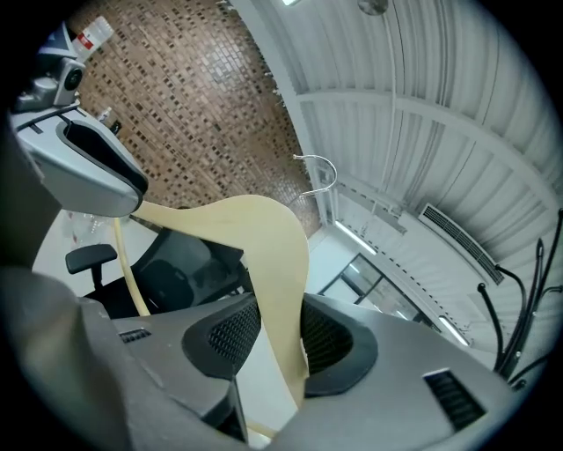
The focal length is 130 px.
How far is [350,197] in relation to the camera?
2906 millimetres

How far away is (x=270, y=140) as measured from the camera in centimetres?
206.4

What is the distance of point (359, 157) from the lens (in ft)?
6.761

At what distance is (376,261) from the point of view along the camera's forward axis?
3.927 meters

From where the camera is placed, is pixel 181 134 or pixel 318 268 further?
pixel 318 268

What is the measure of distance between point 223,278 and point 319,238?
15.854 feet

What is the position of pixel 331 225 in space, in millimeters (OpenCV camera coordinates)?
(2195, -7, 5170)

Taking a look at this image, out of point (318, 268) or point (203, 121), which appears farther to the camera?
point (318, 268)

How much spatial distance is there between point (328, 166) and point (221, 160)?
2423mm

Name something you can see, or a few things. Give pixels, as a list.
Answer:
- hanger (264, 252)

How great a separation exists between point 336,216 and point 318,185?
1.197 m

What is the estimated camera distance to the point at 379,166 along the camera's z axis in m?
1.839

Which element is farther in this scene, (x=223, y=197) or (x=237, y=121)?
(x=223, y=197)

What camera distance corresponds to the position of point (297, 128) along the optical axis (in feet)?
7.067

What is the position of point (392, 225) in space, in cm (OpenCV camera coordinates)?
(229.6, -2.1, 216.8)

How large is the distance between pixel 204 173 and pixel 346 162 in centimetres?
264.2

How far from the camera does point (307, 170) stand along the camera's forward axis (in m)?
2.962

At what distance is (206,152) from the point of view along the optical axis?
5.343 feet
